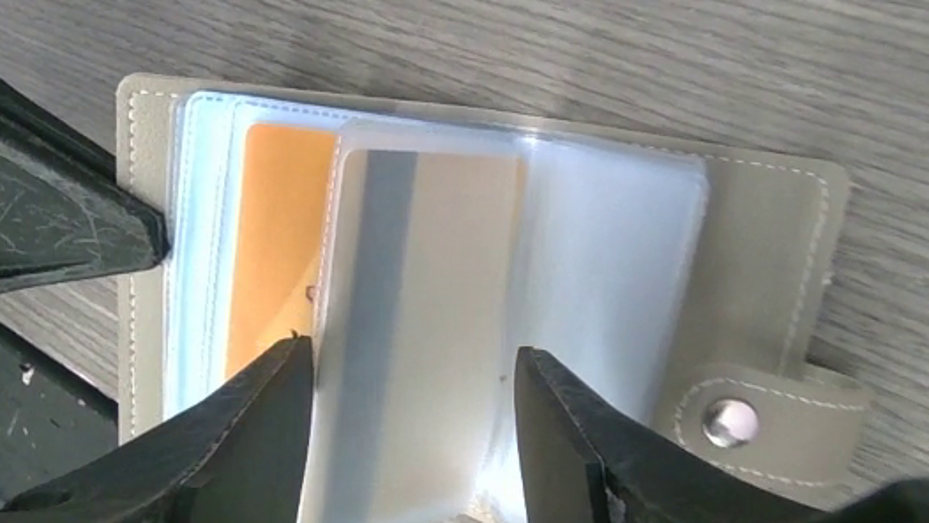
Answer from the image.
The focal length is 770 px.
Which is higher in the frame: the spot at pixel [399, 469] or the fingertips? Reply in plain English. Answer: In the frame, the fingertips appear higher than the spot at pixel [399, 469].
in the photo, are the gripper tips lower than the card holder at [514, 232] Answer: Yes.
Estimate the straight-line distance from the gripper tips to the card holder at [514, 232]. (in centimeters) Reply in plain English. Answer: My estimate: 4.1cm.
